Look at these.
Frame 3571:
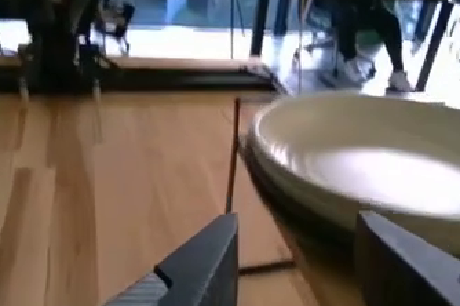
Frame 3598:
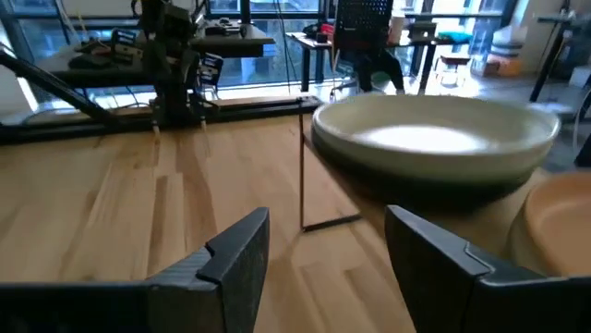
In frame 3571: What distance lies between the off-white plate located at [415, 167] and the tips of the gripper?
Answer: roughly 9.3 inches
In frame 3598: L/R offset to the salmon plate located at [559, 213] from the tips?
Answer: right 6.6 inches
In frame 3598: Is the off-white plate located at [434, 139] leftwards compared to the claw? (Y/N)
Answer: N
